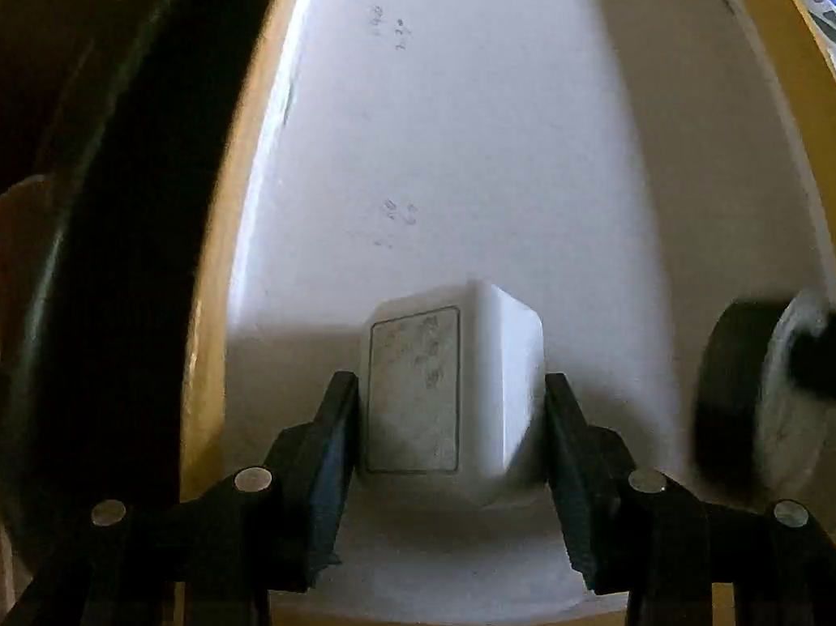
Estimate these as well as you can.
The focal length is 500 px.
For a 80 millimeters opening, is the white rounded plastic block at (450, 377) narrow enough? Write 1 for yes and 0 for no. 1
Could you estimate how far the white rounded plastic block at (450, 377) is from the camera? 9.5 centimeters
